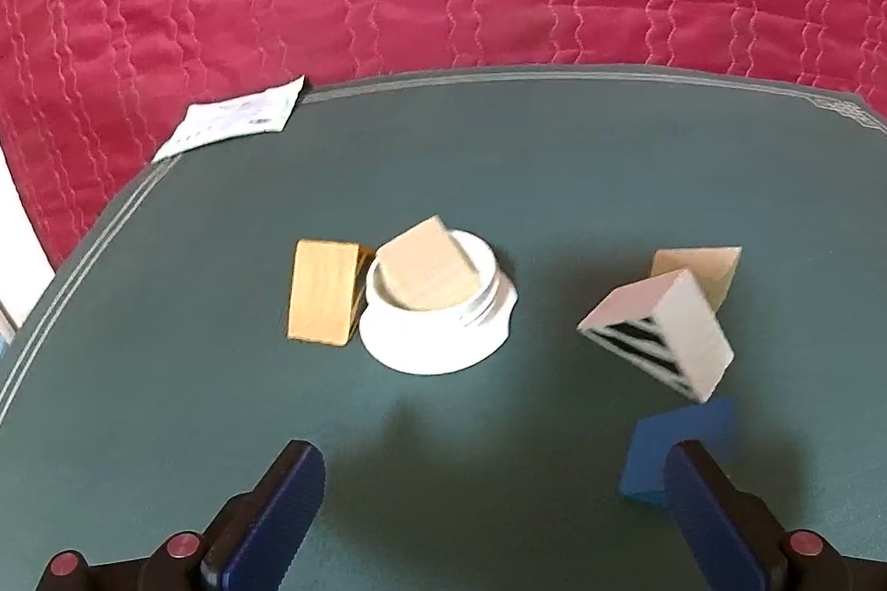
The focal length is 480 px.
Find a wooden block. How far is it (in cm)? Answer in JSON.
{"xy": [328, 275], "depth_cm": 18.7}
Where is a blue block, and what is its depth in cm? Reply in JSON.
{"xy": [712, 423], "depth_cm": 13.3}
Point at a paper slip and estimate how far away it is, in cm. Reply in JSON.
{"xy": [250, 114], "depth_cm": 38.3}
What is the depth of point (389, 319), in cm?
17.4
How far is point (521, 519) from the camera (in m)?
0.136
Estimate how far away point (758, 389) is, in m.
0.163
